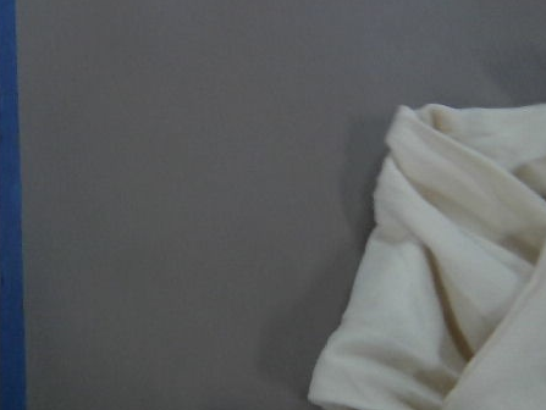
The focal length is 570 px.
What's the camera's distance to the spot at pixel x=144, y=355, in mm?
204 mm.
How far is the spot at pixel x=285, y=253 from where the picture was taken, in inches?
8.5 in.
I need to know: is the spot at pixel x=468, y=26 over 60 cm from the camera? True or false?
False.
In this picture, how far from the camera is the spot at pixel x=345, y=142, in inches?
9.3 in.
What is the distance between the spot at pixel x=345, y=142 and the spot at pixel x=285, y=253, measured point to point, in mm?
54 mm.
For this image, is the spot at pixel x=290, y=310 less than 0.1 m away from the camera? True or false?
False.
